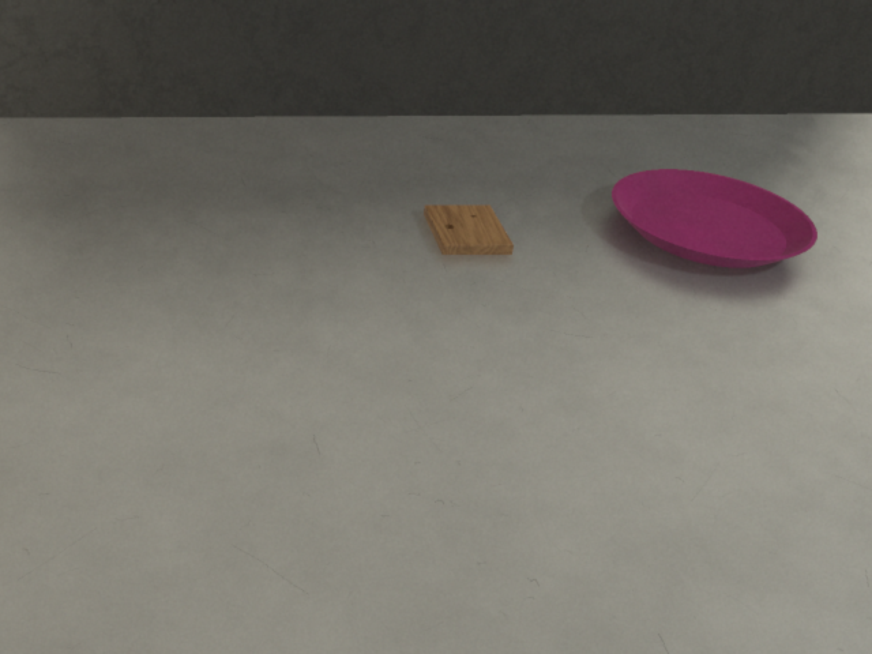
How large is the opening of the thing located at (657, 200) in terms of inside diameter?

approx. 15.0 cm

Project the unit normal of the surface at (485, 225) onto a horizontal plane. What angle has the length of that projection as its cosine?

approx. 90 degrees

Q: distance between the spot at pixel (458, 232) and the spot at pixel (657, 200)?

approx. 19.5 cm

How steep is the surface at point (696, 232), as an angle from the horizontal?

approx. 0 degrees

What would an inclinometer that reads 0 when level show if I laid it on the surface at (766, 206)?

approx. 41 degrees

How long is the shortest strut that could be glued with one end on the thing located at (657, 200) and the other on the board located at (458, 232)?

approx. 9.3 cm

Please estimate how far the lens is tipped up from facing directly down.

approx. 57 degrees

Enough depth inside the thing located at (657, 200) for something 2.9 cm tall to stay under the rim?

no

